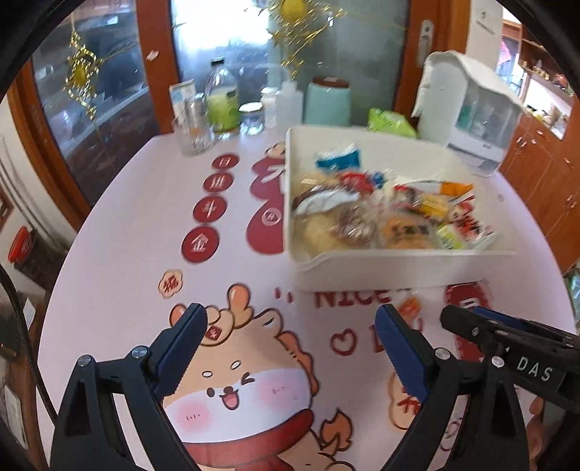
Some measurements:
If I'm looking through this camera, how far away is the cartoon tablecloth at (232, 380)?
Approximately 18.5 centimeters.
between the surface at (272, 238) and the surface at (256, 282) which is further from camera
The surface at (272, 238).
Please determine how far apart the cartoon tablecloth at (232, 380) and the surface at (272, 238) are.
Approximately 18.0 centimeters.
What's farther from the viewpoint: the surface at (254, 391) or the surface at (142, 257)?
The surface at (142, 257).
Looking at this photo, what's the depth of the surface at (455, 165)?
Approximately 30.2 centimeters.
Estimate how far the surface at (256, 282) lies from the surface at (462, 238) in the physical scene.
Approximately 29.0 centimeters.
